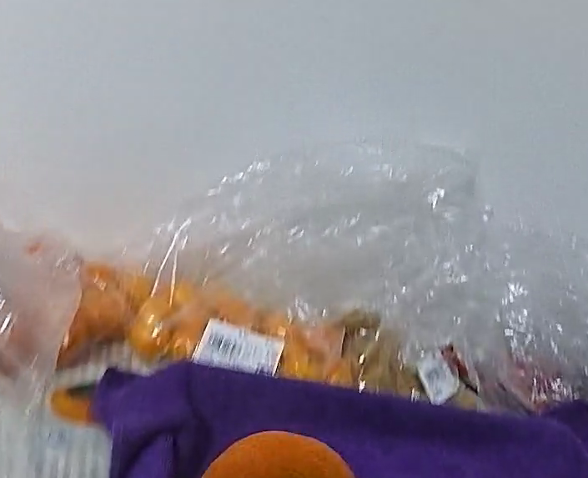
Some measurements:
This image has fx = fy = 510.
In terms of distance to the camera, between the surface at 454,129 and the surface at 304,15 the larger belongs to the surface at 454,129.
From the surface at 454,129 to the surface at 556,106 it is 0.124 m.
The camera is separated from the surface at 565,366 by 0.402 m.
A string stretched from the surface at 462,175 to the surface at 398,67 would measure 0.121 m.
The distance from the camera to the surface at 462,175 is 0.467 m.
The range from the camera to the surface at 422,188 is 0.442 m.
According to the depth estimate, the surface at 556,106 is 0.462 m from the camera.
